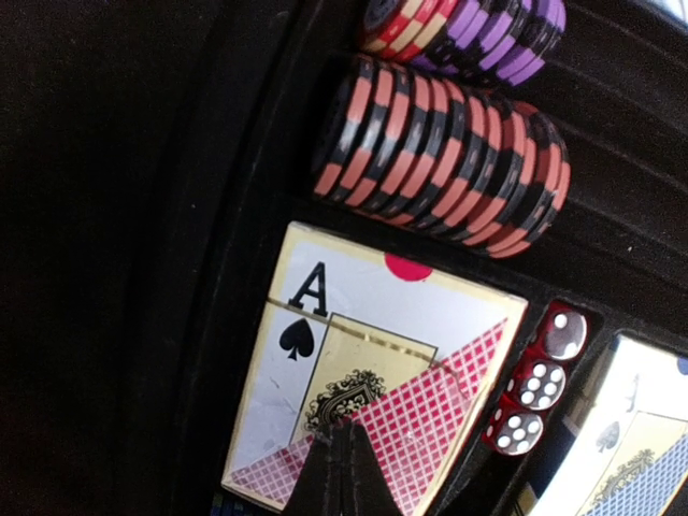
Q1. What is the distance between point (430, 47) and point (360, 390), measured point to point, in mm?
A1. 90 mm

Q2. What's the camera's distance to point (360, 390), in mm?
A2. 92 mm

Q3. What's the range from the camera to point (510, 229), in mm?
A3. 73 mm

Q4. Distance between point (368, 466) and point (500, 176) please
Use mm.
A4. 67 mm

Q5. Say the depth of point (368, 466). Use mm.
A5. 70 mm

